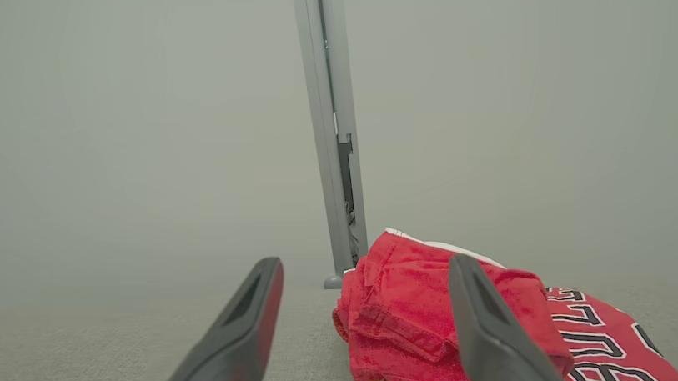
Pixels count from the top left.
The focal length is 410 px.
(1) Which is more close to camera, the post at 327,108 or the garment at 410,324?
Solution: the garment
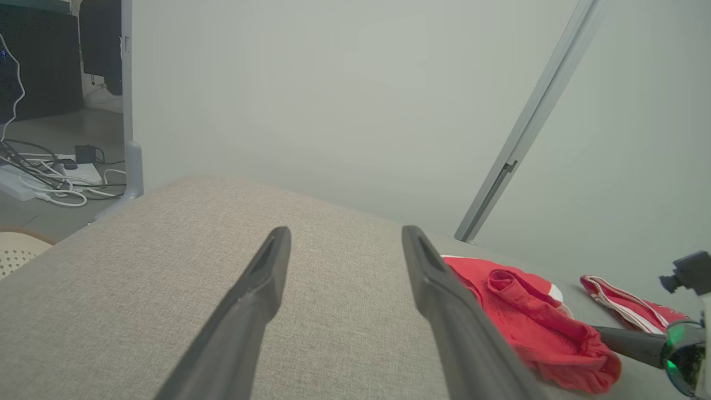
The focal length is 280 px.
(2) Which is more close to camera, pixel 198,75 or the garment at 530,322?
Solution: the garment at 530,322
